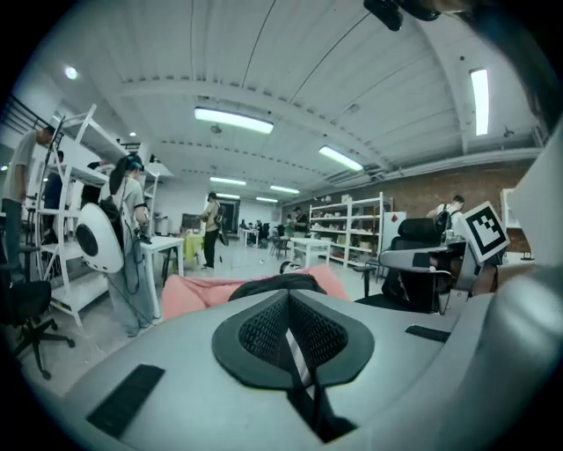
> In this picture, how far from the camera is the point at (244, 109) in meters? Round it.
1.8 m
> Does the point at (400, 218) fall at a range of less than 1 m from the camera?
no
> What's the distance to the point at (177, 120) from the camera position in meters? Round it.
1.8 m
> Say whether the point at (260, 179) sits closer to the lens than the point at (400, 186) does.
no
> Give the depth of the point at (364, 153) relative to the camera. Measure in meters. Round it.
2.4 m
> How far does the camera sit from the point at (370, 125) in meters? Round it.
1.8 m
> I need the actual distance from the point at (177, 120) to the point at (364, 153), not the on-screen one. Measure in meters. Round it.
3.9 m
